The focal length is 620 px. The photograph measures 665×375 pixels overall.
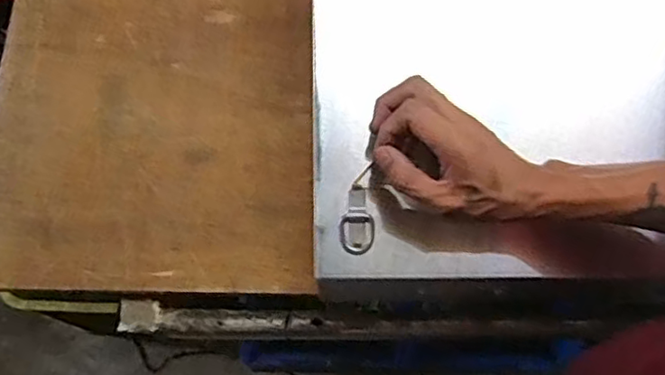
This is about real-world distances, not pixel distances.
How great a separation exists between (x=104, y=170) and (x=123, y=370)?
0.86 m

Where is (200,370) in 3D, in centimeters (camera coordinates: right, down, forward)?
(-29.3, 40.7, 137.4)

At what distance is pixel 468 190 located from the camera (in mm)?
478

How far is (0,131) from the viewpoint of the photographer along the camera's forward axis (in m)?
0.71

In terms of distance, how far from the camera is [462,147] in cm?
46.8

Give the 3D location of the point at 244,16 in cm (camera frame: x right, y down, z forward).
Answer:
(-10.6, -20.7, 77.2)

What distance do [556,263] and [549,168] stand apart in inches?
3.90

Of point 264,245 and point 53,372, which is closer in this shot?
point 264,245

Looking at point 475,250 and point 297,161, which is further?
point 297,161

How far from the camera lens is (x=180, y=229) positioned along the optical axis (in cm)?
67.1

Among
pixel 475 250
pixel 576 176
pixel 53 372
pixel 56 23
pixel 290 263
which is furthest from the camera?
pixel 53 372

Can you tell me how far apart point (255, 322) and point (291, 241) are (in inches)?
3.72

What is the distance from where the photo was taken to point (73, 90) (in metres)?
0.73

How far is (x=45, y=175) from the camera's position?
694mm

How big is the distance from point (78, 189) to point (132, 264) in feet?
0.35

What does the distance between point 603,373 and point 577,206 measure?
0.15 metres

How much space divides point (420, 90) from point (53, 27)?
0.51 m

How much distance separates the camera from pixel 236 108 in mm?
721

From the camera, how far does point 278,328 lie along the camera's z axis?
2.161 ft

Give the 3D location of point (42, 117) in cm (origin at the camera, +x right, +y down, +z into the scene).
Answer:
(-32.7, -7.9, 72.0)

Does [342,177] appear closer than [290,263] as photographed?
Yes

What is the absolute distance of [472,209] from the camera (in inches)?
19.05

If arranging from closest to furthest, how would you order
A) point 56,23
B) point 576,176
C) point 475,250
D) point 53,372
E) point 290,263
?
point 576,176 < point 475,250 < point 290,263 < point 56,23 < point 53,372
